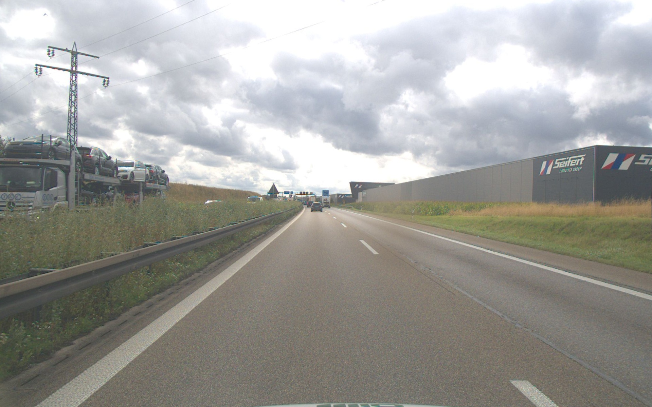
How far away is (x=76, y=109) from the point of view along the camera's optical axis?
188 feet

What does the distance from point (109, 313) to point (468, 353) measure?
453 centimetres

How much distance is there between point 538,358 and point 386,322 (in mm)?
2163

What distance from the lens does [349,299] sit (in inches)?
342

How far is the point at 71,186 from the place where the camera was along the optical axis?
23.7 m

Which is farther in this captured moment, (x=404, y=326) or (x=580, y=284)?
(x=580, y=284)

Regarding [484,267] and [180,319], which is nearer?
[180,319]

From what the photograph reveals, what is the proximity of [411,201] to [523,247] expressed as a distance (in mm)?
59630

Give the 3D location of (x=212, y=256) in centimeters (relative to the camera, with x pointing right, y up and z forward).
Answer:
(-305, -138, 1399)

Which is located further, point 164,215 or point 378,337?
point 164,215

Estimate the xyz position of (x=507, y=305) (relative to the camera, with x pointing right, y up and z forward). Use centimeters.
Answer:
(272, -154, 843)

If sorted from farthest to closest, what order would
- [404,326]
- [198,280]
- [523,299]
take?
[198,280]
[523,299]
[404,326]

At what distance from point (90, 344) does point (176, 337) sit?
92 cm

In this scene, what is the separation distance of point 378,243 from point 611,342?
14855mm

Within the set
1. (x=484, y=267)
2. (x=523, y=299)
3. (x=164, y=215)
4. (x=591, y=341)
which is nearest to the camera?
(x=591, y=341)

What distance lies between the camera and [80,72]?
2250 inches

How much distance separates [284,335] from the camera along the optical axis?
249 inches

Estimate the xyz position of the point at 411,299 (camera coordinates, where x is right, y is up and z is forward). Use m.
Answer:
(1.29, -1.52, 8.77)

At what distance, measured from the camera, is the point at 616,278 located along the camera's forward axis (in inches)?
457

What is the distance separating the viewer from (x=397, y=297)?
896 cm

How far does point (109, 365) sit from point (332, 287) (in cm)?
525

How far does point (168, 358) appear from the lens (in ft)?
17.6

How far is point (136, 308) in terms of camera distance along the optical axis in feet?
25.8
